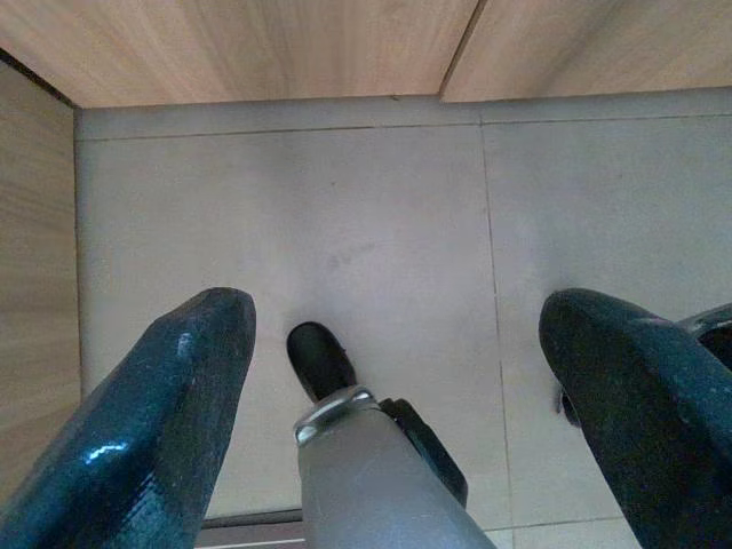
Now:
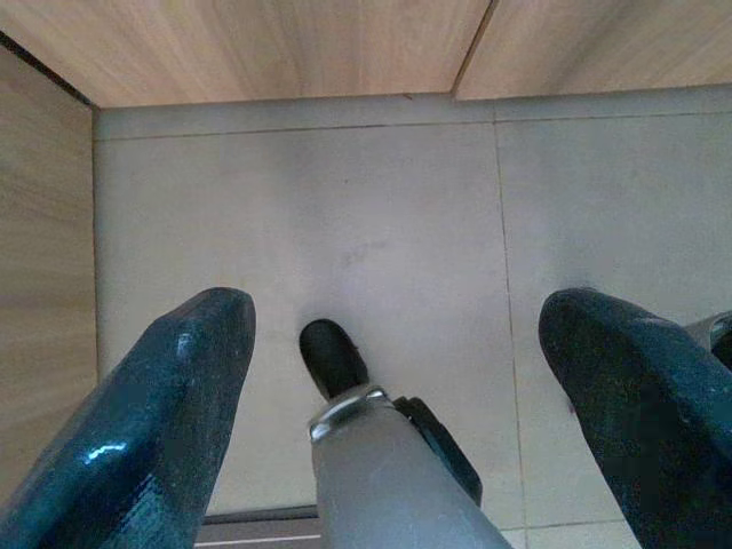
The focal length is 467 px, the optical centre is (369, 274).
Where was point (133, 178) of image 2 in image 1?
[116, 180]
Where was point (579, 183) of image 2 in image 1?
[564, 185]
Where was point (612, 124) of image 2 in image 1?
[597, 126]
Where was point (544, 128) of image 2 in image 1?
[530, 130]
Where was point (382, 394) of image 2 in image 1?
[368, 395]
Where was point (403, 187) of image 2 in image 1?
[390, 188]
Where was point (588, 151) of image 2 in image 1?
[573, 153]
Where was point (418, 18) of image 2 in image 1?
[404, 21]
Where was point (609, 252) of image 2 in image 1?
[594, 253]
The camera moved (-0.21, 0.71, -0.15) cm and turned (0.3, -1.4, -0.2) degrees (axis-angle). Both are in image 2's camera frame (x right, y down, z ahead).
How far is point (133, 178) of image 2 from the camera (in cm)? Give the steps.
Same point in image 1: (116, 180)
Lens distortion: small
Without the rotation = (116, 180) rotated by (-0.3, 1.4, 0.2) degrees = (131, 183)
Parallax in y = 183 - 178 = 5 px, too small to triangulate
Depth by eye ≈ 64.8 cm
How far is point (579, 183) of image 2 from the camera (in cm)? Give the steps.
Same point in image 1: (564, 185)
Lens distortion: small
Without the rotation = (564, 185) rotated by (-0.3, 1.4, 0.2) degrees = (578, 187)
Parallax in y = 187 - 183 = 4 px, too small to triangulate
Depth by eye ≈ 67.9 cm
